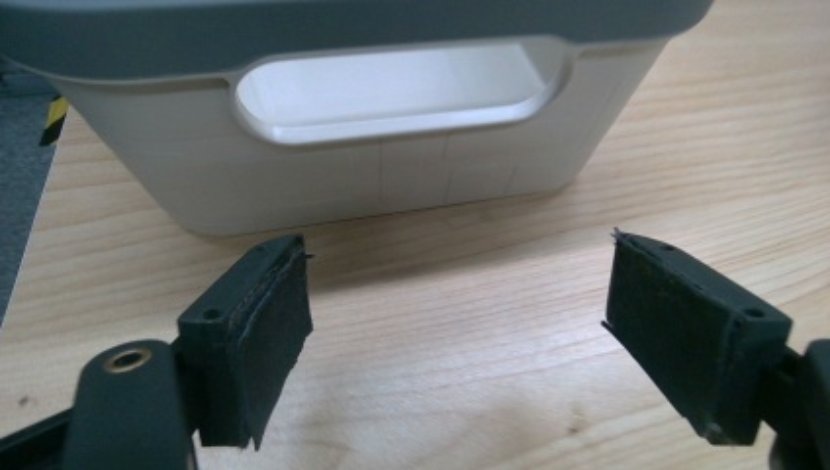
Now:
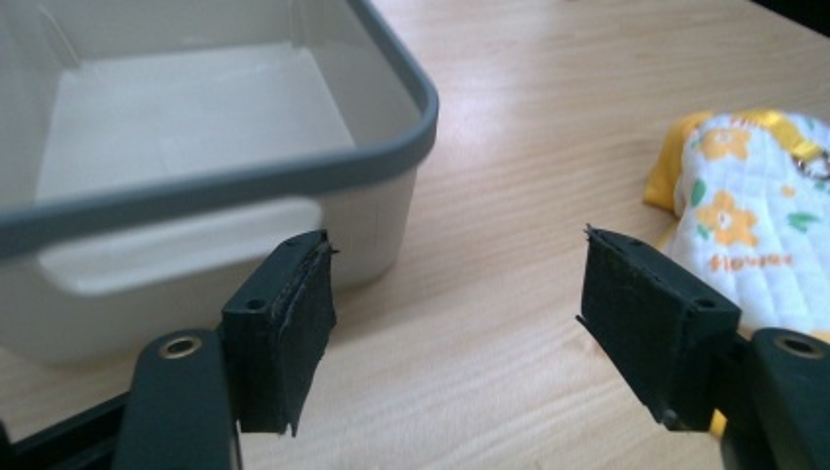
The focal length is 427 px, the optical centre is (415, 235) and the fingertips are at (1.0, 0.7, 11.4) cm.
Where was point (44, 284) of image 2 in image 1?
[233, 121]
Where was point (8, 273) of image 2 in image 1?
[203, 95]
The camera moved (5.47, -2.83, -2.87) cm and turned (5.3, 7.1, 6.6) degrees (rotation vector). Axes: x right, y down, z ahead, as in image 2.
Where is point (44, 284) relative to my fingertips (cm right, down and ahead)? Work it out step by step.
Same point in image 1: (233, 121)
Lens distortion: small
Corrected for the turn = (233, 121) rotated by (-5.3, -7.1, -6.6) degrees = (160, 182)
Disparity in x = 160 - 44 = 116 px
Pixels from centre = 160 - 415 = -255 px
Depth = (focal length · move right - pixels from centre · move ahead) / disparity = (427 · 5.47 - (-255) · (-2.87)) / 116 = (2335.69 - 731.85) / 116 = 1603.84 / 116 = 13.8 cm
Right of the camera ≈ -12.2 cm
Down from the camera ≈ 1.6 cm
From the fingertips = (right, down, depth) - fingertips = (-12.2, 1.6, 13.8) - (1.0, 0.7, 11.4) = (-13.2, 0.9, 2.4) cm
Would the fingertips close on that exact spot? no
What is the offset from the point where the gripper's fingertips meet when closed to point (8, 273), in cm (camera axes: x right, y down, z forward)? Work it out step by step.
Same point in image 1: (203, 95)
Lens distortion: small
Corrected for the turn = (203, 95) rotated by (-5.3, -7.1, -6.6) degrees = (125, 158)
Disparity in x = 125 - 8 = 117 px
Pixels from centre = 125 - 415 = -290 px
Depth = (focal length · move right - pixels from centre · move ahead) / disparity = (427 · 5.47 - (-290) · (-2.87)) / 117 = (2335.69 - 832.3) / 117 = 1503.39 / 117 = 12.8 cm
Right of the camera = (x - centre x) · depth / focal length = (8 - 415) · 12.8 / 427 = -12.2 cm
Down from the camera = (y - centre y) · depth / focal length = (273 - 235) · 12.8 / 427 = 1.1 cm
From the fingertips = (right, down, depth) - fingertips = (-12.2, 1.1, 12.8) - (1.0, 0.7, 11.4) = (-13.2, 0.4, 1.4) cm
Would the fingertips close on that exact spot? no
